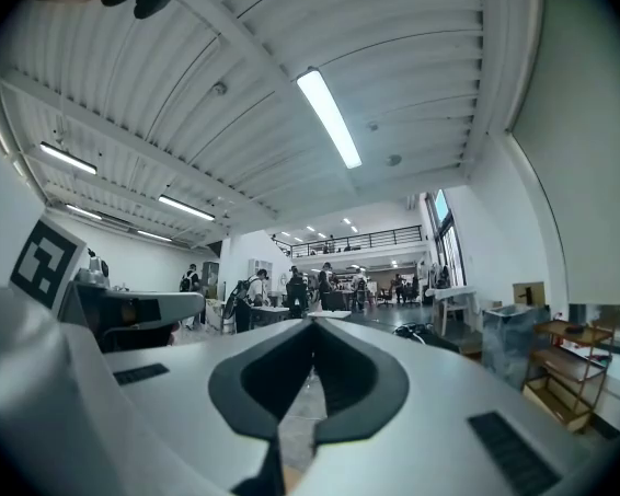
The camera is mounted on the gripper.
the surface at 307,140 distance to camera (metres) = 1.775
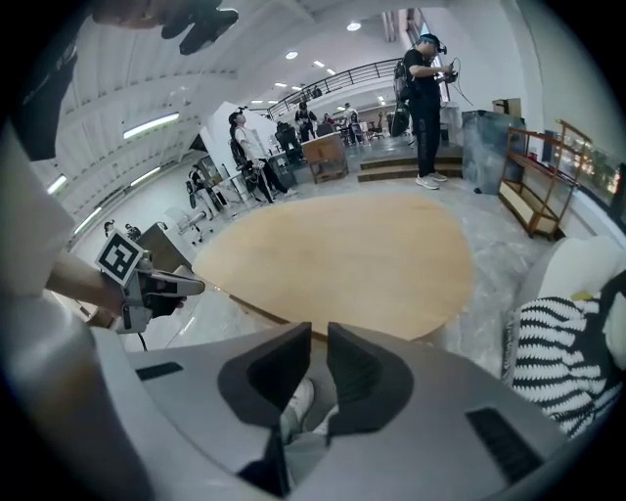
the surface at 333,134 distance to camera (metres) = 1.898
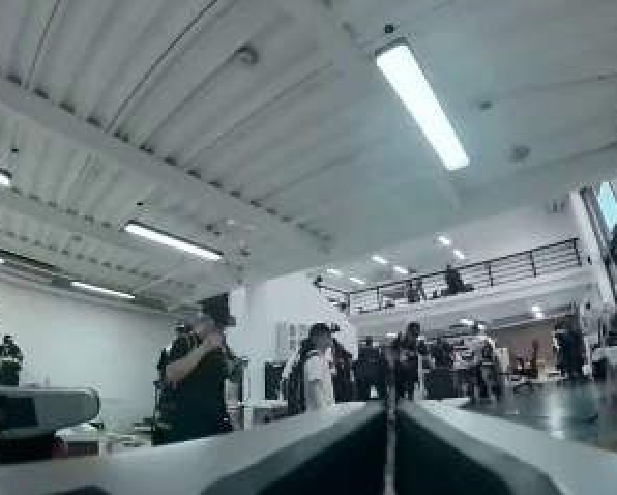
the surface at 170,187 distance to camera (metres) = 2.822
